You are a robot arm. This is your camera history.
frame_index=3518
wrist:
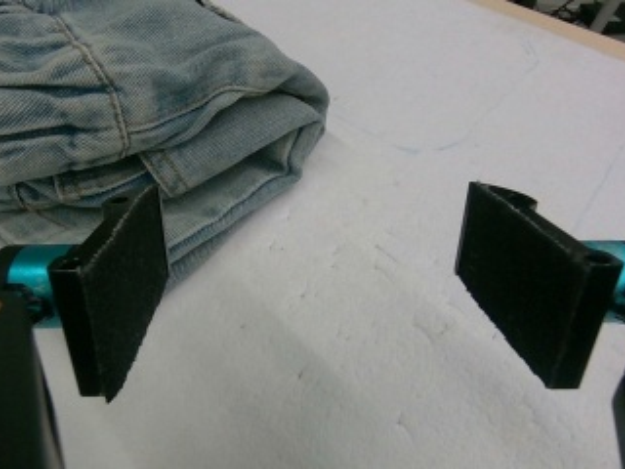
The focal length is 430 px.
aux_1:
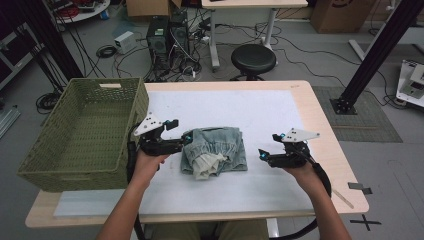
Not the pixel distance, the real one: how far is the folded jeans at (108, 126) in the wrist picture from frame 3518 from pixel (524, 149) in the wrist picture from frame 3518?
21.9 centimeters
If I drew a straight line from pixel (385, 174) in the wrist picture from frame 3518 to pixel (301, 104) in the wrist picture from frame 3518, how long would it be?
5.9 centimeters
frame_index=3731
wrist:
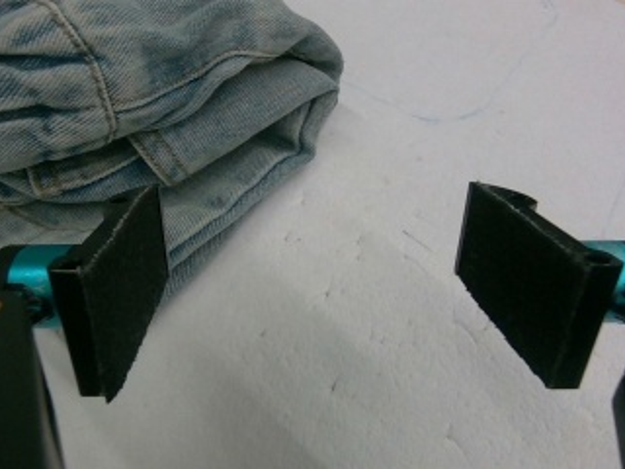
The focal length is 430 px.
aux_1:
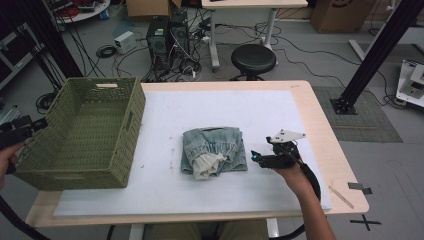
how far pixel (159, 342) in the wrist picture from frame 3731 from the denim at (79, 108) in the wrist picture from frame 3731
7.8 centimeters
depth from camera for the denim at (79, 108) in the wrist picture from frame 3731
11.7 centimeters
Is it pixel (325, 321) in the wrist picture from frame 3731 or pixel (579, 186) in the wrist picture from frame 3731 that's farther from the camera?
Pixel (579, 186) in the wrist picture from frame 3731
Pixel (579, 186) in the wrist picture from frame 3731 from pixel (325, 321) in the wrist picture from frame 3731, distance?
13.7 centimeters
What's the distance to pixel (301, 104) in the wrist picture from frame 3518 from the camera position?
19.8 centimeters
